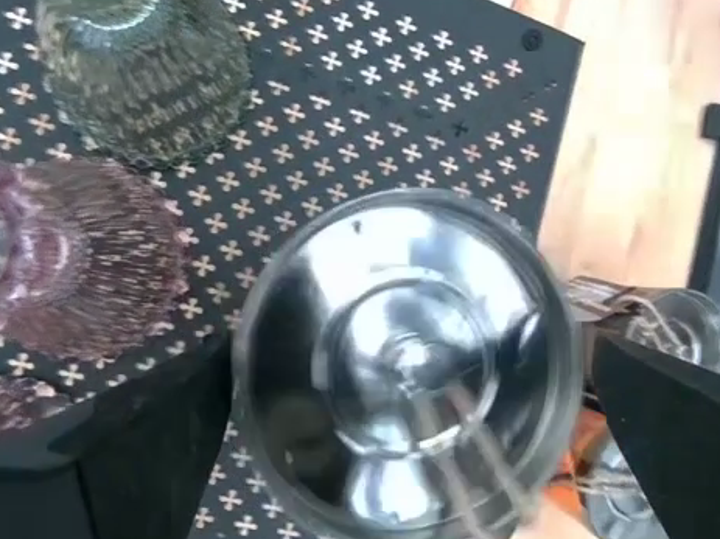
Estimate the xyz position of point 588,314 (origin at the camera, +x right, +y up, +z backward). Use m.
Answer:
(0.130, -0.026, -0.281)

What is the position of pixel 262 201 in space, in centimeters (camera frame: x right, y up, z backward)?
(-3.5, 2.5, -18.4)

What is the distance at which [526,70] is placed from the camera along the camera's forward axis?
206 millimetres

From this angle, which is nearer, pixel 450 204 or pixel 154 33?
pixel 450 204

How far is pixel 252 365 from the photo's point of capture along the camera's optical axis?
0.101m

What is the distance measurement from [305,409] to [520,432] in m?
0.046

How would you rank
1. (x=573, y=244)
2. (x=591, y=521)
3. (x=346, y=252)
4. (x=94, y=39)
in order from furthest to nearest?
(x=573, y=244)
(x=591, y=521)
(x=94, y=39)
(x=346, y=252)

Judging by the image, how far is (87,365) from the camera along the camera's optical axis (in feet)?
0.556

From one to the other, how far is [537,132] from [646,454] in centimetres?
15.1

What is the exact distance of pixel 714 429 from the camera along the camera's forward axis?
0.072 m

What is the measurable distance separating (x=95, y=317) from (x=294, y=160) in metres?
0.087

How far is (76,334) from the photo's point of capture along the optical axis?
0.140m

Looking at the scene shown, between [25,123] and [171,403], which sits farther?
[25,123]

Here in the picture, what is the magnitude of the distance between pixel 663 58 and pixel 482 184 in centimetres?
28.0

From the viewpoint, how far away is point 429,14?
198mm

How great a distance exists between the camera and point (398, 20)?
0.642 ft

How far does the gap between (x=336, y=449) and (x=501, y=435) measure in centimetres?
3.5

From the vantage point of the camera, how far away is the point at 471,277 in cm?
10.5

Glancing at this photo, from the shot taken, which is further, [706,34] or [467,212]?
[706,34]

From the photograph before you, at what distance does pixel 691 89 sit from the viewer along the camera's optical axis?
381 mm

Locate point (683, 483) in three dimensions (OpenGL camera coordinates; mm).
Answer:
(52, -35, -79)

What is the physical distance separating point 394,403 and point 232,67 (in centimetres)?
12.7

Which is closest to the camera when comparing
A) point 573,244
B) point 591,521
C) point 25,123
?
point 25,123
